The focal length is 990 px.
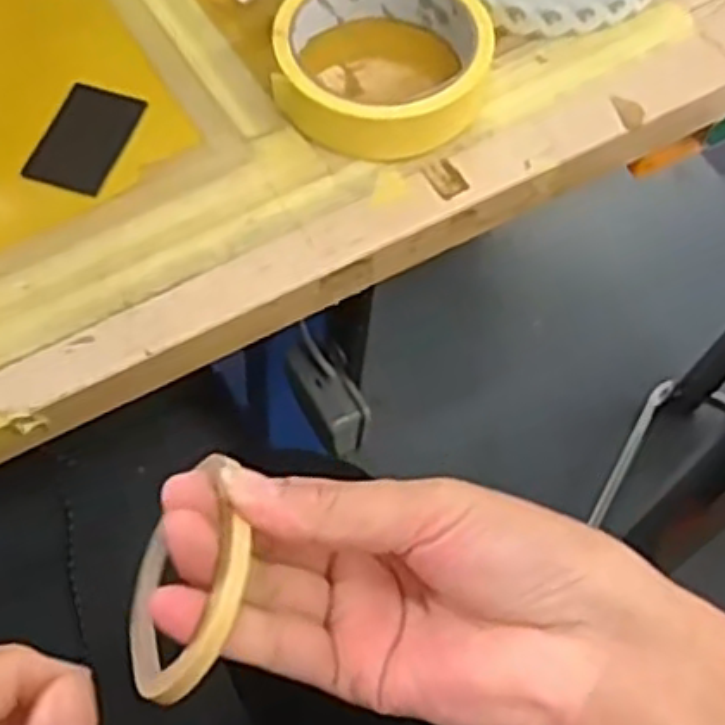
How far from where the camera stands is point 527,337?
4.583 feet

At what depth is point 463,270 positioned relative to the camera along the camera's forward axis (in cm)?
139.0

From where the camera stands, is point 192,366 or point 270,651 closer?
point 270,651

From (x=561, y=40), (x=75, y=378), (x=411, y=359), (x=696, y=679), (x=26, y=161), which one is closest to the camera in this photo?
(x=696, y=679)

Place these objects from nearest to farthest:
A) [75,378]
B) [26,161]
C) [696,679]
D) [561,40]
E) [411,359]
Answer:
[696,679], [75,378], [26,161], [561,40], [411,359]

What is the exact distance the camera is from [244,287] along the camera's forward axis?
402 mm

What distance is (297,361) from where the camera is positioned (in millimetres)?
721

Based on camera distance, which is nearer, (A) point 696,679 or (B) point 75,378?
(A) point 696,679

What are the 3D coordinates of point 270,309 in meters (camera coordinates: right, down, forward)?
(-0.038, -0.021, 0.402)

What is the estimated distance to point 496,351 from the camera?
140.3cm

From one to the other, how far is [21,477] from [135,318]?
831 mm

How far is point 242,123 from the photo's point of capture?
0.433m

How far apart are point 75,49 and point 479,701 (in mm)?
329

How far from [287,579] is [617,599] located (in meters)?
0.103

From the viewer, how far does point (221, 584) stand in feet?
0.947

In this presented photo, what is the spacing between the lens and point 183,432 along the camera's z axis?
120.8cm

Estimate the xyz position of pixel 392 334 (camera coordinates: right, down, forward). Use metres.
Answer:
(0.040, -0.038, 1.399)

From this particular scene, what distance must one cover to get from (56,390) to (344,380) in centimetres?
35.9

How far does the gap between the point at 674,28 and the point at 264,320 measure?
245 millimetres

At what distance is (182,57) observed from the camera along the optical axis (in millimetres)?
451

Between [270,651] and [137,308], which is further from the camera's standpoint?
[137,308]

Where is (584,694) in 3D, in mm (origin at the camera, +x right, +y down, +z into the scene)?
(62, 94, 281)

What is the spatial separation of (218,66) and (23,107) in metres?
0.088
